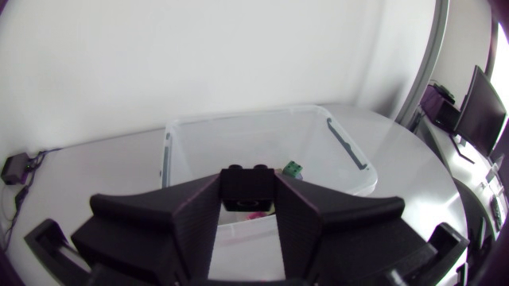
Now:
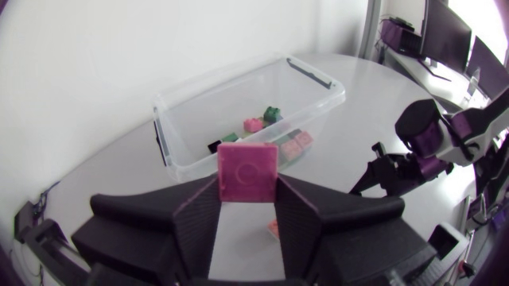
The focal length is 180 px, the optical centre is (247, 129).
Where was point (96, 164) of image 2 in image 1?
[100, 150]
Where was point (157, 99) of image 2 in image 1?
[173, 124]
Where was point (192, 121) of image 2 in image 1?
[205, 154]
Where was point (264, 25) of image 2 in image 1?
[312, 64]
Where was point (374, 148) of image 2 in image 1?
hidden
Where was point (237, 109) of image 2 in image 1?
[257, 155]
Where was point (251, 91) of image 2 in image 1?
[278, 141]
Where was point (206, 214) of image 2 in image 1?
on the gripper
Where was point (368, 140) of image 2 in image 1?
hidden
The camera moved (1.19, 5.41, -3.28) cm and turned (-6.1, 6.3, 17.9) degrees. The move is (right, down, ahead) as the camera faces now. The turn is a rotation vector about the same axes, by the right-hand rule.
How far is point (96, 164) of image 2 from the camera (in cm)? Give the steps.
Match in image 1: (100, 150)
Lens distortion: too large to triangulate
Depth ≈ 40.3 cm
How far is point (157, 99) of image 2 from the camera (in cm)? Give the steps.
Match in image 1: (173, 124)
Lens distortion: too large to triangulate
Depth ≈ 27.6 cm
